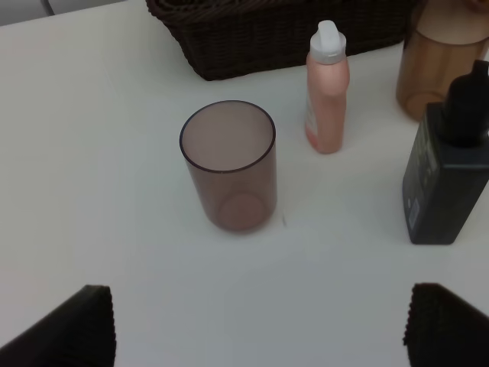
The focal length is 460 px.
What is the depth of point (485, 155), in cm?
29.4
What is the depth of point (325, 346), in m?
0.35
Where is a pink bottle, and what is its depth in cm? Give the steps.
Pixel: (328, 70)
Opposite edges: (307, 86), (346, 87)
Apparent span = sqrt((346 - 307)^2 + (87 - 86)^2) = 39 px
True span: about 3.2 cm
Depth = focal length * true span / apparent span = 460 * 3.2 / 39 = 37.7 cm
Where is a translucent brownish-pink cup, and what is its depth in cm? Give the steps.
Pixel: (228, 137)
Opposite edges: (187, 166), (275, 165)
Apparent span = sqrt((275 - 187)^2 + (166 - 165)^2) = 88 px
True span: about 6.7 cm
Depth = focal length * true span / apparent span = 460 * 6.7 / 88 = 35.0 cm
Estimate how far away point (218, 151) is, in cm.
38.8
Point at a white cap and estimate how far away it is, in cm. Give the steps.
Pixel: (328, 42)
Opposite edges: (328, 21), (328, 63)
Apparent span = 63 - 21 = 42 px
True span: about 3.2 cm
Depth = focal length * true span / apparent span = 460 * 3.2 / 42 = 35.0 cm
